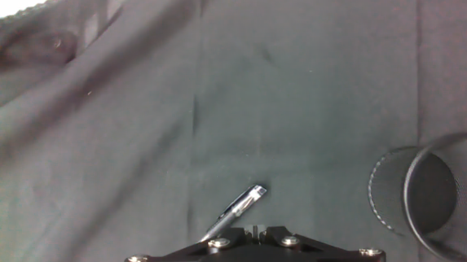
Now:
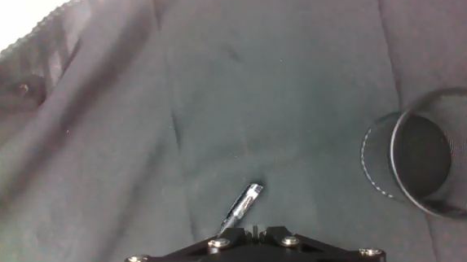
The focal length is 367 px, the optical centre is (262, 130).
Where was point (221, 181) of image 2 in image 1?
[227, 175]
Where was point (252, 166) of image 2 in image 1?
[260, 167]
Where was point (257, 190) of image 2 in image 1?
[260, 192]
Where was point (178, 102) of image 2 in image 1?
[203, 89]
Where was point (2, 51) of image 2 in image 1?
[47, 1]
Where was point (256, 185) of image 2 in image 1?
[260, 188]
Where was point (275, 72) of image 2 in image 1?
[302, 81]
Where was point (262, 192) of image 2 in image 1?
[265, 195]
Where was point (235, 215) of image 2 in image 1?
[233, 212]
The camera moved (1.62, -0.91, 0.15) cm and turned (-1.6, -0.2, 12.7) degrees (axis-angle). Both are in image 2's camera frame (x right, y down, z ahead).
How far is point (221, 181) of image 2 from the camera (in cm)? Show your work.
In image 1: (227, 175)
Lens distortion: small
Without the rotation = (227, 175) rotated by (1.6, 0.2, -12.7) degrees = (238, 171)
Disparity in x = 238 - 221 = 17 px
Pixels from centre = 238 - 262 = -24 px
Depth = (focal length · move right - pixels from centre · move ahead) / disparity = (367 · 1.62 - (-24) · 0.15) / 17 = (594.54 - (-3.6)) / 17 = 598.14 / 17 = 35.2 cm
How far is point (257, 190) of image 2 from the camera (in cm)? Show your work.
In image 1: (260, 192)
Lens distortion: small
Without the rotation = (260, 192) rotated by (1.6, 0.2, -12.7) degrees = (274, 180)
Disparity in x = 274 - 257 = 17 px
Pixels from centre = 274 - 262 = 12 px
Depth = (focal length · move right - pixels from centre · move ahead) / disparity = (367 · 1.62 - 12 · 0.15) / 17 = (594.54 - 1.8) / 17 = 592.74 / 17 = 34.9 cm
